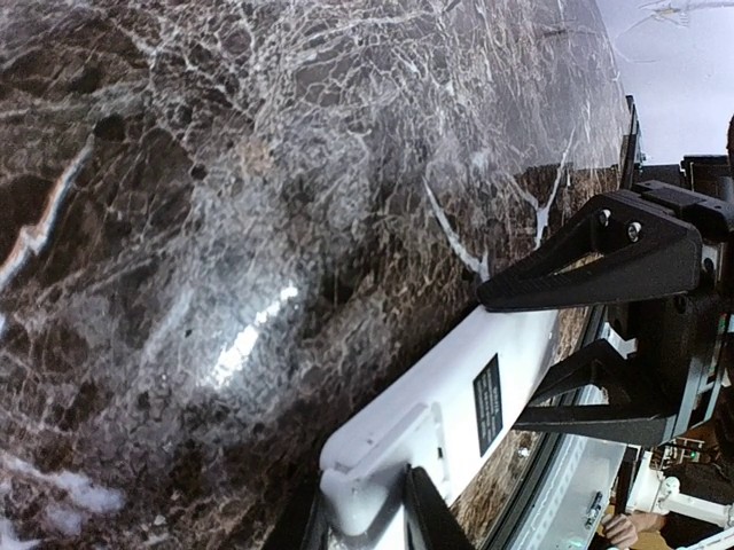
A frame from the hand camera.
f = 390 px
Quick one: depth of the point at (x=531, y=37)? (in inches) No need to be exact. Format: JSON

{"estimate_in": 7}

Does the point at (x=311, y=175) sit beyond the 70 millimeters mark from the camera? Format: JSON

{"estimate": true}

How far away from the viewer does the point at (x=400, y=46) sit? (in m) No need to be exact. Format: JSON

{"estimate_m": 0.11}

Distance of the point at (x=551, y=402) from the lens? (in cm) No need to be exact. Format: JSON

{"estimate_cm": 22}

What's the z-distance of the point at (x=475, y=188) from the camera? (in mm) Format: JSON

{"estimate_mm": 143}

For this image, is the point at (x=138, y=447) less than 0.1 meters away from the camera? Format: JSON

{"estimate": true}

